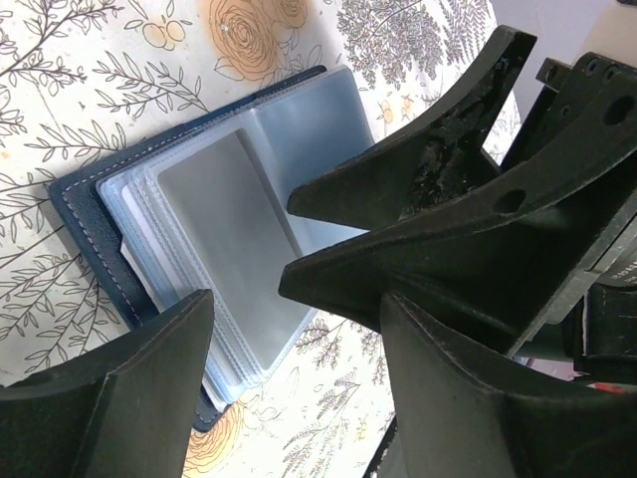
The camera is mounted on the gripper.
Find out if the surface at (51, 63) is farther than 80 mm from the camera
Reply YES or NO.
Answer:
YES
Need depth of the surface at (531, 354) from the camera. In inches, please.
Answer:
13.5
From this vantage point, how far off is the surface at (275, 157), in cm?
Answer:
18.8
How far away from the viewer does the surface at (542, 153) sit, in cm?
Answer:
12.3
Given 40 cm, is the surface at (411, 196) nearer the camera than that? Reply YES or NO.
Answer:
YES
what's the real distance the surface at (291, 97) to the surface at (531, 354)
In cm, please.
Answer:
28.0
